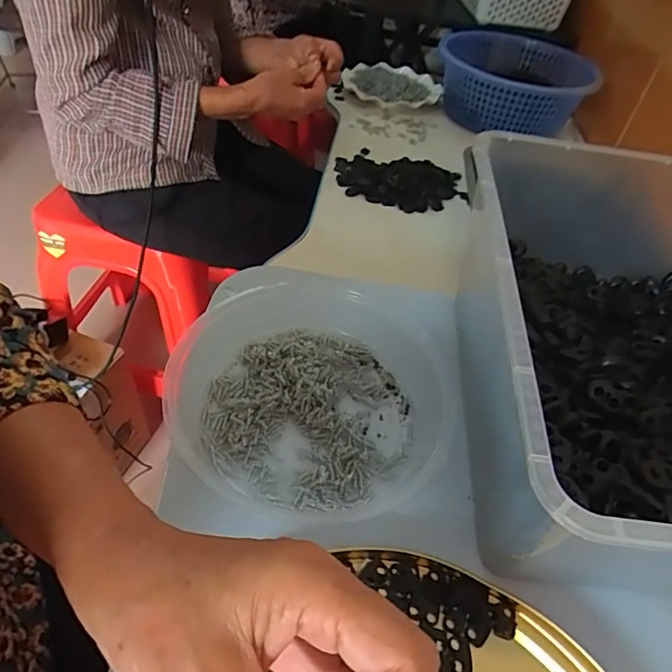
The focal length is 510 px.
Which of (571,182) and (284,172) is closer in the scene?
(571,182)

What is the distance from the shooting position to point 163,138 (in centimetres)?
70.8

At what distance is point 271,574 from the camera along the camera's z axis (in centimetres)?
17.1

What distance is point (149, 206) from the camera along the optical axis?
2.426ft

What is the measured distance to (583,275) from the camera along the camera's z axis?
437 millimetres

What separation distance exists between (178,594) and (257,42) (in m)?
0.909

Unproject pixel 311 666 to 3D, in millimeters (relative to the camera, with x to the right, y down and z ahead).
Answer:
(-10, 129, 198)

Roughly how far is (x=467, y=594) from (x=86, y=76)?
2.344ft

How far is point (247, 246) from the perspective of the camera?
0.772 metres

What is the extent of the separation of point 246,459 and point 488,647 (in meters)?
0.179

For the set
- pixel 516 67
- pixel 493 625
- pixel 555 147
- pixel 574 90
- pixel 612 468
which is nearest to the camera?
pixel 612 468

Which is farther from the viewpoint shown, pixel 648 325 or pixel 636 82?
pixel 636 82

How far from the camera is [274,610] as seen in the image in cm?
16.7

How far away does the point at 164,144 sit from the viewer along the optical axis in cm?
71.7

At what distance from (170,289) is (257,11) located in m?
0.823

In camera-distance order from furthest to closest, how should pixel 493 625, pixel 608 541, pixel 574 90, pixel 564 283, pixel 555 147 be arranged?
pixel 574 90, pixel 564 283, pixel 555 147, pixel 493 625, pixel 608 541

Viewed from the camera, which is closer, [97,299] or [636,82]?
[636,82]

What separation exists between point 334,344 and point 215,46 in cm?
62.5

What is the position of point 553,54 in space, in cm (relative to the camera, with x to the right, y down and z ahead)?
(42.0, -54.5, 98.0)

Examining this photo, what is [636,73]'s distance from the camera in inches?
31.35

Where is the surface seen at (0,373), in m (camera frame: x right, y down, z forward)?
(-0.178, 0.020, 0.269)

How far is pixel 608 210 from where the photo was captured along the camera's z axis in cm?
42.1

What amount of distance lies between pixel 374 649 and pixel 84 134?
0.790 m
